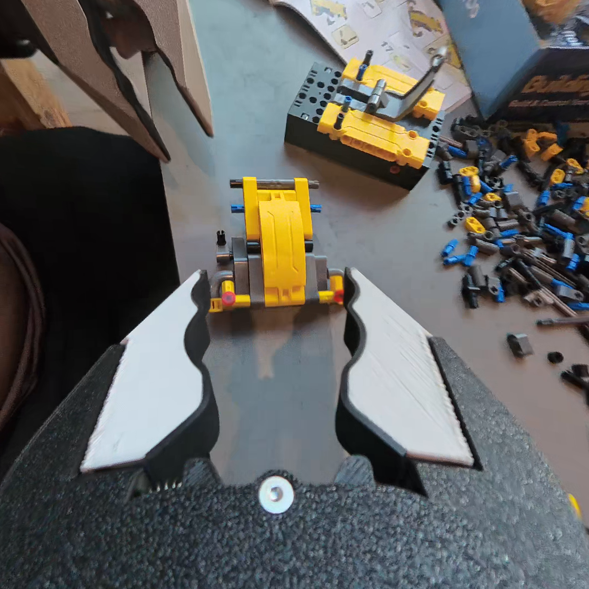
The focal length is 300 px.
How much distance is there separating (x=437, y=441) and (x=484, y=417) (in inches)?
0.59

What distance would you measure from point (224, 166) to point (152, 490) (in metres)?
0.209

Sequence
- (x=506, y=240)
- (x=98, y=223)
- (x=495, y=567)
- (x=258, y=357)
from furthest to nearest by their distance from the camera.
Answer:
(x=98, y=223)
(x=506, y=240)
(x=258, y=357)
(x=495, y=567)

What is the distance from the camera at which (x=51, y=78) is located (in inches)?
41.37

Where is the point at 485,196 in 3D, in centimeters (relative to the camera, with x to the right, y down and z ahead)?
(14.5, -7.4, 24.0)

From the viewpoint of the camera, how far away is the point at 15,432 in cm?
22.0

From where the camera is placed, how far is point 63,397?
24.3 cm

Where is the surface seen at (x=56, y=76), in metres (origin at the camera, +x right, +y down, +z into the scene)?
(-0.859, -0.779, 1.057)

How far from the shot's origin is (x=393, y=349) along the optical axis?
3.56 inches

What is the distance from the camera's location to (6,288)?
0.240 m

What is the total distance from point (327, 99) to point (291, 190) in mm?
83

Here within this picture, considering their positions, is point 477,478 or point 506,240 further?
point 506,240

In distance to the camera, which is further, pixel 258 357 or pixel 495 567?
pixel 258 357

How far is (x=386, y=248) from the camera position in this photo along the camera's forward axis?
0.216 meters

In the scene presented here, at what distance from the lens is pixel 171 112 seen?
0.228 m

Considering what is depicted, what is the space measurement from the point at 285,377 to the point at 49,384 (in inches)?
8.50

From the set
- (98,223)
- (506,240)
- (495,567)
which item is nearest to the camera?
(495,567)

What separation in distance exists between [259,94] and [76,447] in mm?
268

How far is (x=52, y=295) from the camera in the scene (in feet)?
0.925

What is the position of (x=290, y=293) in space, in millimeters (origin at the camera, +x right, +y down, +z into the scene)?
(-3, 0, 174)

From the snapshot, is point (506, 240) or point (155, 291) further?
point (155, 291)

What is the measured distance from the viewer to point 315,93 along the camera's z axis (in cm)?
22.0

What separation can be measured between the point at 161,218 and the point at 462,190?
0.973 ft
